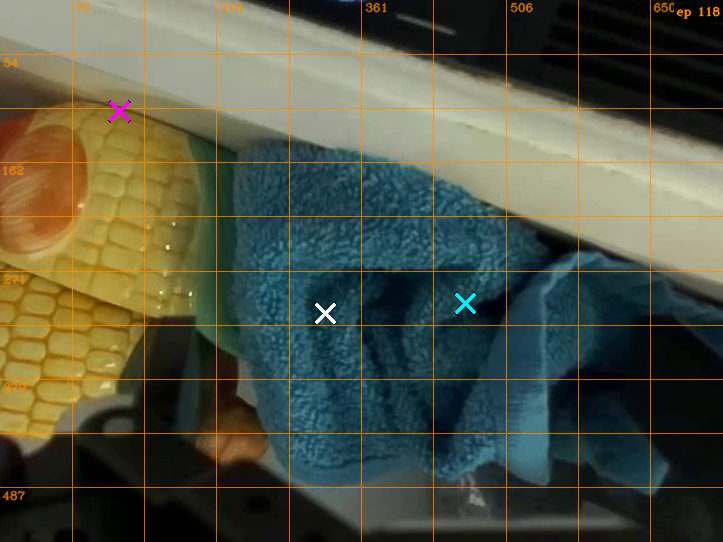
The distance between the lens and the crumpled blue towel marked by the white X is 24.6 centimetres.
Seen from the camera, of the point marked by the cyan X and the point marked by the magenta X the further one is the point marked by the magenta X.
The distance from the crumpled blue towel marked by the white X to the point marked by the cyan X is 4.2 centimetres.
